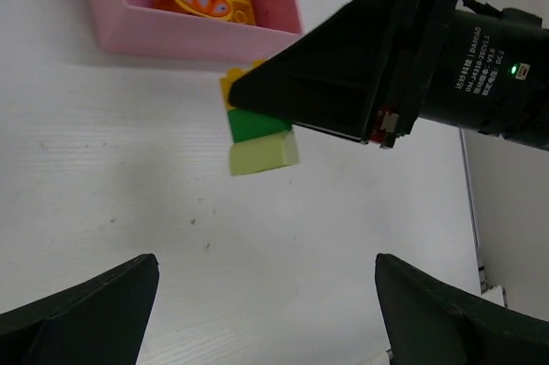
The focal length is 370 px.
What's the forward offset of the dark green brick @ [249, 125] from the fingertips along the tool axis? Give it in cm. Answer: About 9.8 centimetres
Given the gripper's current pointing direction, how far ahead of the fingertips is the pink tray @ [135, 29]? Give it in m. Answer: About 0.205 metres
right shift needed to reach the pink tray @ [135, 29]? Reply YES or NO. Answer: NO
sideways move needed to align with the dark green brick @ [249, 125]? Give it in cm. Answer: Left: 1.0 centimetres
